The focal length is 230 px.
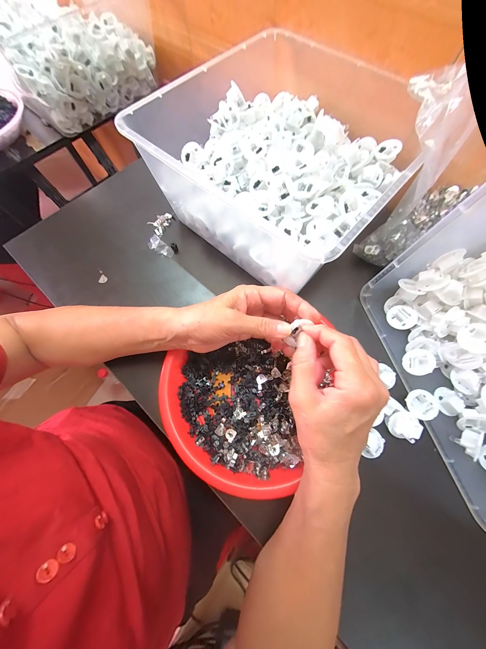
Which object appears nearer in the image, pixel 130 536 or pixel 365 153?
pixel 130 536

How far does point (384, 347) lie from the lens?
308 mm

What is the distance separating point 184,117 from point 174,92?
0.04 m

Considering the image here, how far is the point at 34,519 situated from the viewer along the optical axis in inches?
7.06

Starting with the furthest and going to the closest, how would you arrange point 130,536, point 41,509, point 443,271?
point 443,271 → point 130,536 → point 41,509

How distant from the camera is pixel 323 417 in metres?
0.18

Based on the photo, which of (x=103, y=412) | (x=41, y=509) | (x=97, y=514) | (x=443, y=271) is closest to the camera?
(x=41, y=509)

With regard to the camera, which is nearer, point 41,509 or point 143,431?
point 41,509

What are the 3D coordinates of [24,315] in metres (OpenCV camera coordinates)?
(-0.263, -0.010, 0.273)

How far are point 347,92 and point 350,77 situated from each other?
0.051 ft

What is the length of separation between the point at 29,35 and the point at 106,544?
0.71 metres

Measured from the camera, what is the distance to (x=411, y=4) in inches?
9.72

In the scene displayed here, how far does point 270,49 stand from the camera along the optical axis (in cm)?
34.3

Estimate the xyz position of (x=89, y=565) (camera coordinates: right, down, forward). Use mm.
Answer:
(-128, 200, 189)

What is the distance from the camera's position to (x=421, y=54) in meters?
0.27

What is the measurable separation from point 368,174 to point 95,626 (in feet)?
1.77

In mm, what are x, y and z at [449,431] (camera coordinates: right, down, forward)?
(241, 125, 266)

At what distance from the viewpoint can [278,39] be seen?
34.0 centimetres

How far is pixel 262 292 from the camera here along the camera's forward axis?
0.24 meters

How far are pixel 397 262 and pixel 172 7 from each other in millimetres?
634

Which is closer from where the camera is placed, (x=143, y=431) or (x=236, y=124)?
(x=236, y=124)

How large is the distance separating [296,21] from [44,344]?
55.5cm

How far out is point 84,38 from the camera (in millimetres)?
419
